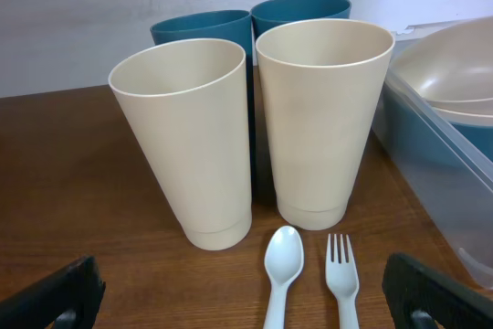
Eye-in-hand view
To centre the container at (x=477, y=196) in the frame, would a right or left pan of the camera help?
Right.
Which way does the container at (x=477, y=196) travel if it's shoved outward, away from the photo's middle, right or left?
Right.
